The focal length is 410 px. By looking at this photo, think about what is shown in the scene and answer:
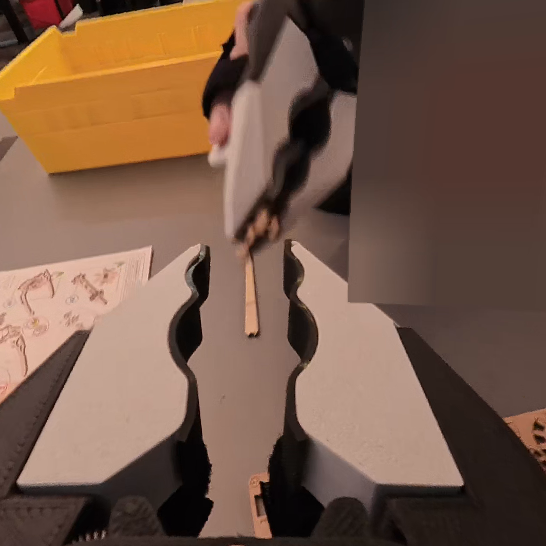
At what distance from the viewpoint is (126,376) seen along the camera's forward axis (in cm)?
8.0

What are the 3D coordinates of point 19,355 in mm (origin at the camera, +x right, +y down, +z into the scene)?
(-181, 59, 282)

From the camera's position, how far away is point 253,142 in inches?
6.81

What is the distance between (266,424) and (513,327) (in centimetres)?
16.3

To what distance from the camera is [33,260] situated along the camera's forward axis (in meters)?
0.360

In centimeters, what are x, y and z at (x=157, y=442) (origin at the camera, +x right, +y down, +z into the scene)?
(-2.0, 2.9, 6.8)

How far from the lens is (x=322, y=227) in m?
0.349

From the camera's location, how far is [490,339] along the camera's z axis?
25.9 centimetres

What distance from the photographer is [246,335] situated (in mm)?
277

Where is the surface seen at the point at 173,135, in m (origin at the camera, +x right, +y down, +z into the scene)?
(-0.109, -0.146, 0.440)

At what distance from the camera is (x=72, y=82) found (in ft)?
1.269

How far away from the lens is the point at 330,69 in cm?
21.3

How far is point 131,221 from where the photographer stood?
385 millimetres
